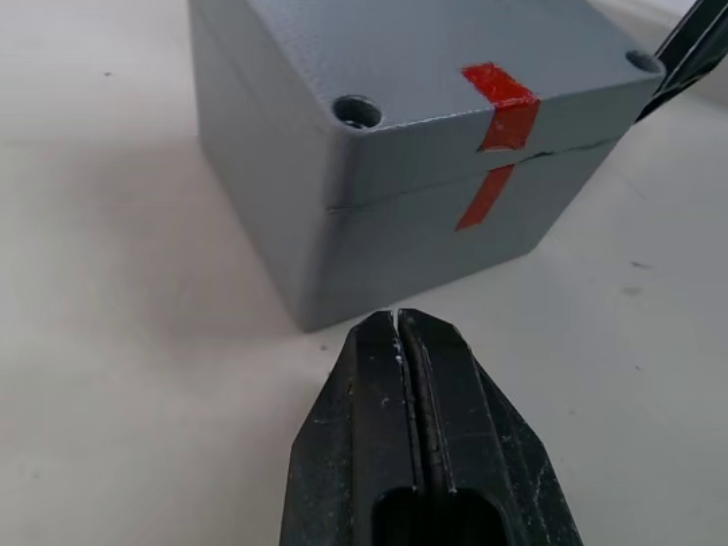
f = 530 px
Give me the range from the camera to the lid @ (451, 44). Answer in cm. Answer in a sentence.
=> It's about 9.5 cm away.
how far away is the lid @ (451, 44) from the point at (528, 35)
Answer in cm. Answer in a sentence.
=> My estimate is 1.9 cm.
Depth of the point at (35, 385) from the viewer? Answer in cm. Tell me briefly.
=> Approximately 9.7 cm.
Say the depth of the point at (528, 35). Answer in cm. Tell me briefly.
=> About 10.3 cm.
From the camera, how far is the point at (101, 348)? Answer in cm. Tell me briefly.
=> 10.4 cm or so.
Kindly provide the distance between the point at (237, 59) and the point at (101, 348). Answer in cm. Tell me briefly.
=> roughly 6.3 cm
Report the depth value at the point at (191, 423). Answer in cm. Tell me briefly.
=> 10.0 cm, roughly.
